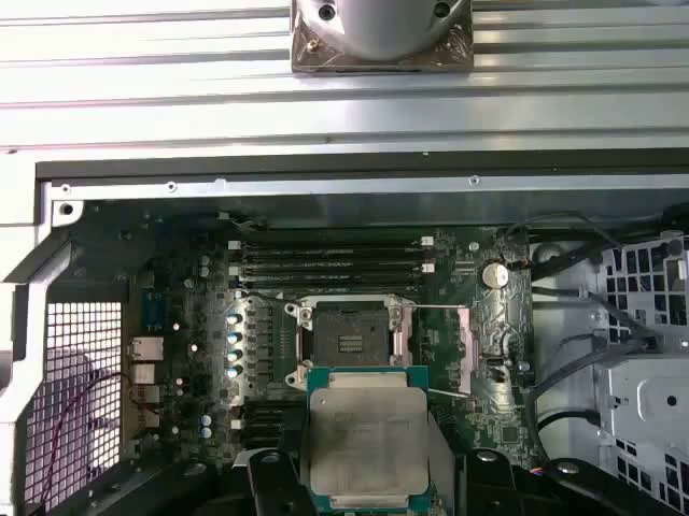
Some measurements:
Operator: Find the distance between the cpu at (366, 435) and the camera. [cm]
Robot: 15.4 cm.
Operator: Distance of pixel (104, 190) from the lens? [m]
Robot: 0.197 m.
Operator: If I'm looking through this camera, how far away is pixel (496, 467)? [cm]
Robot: 10.7 cm.
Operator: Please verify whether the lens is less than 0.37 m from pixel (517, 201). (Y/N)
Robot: Y.
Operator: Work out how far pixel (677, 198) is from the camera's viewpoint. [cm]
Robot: 25.5 cm.
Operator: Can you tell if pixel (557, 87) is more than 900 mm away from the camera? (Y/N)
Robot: N.
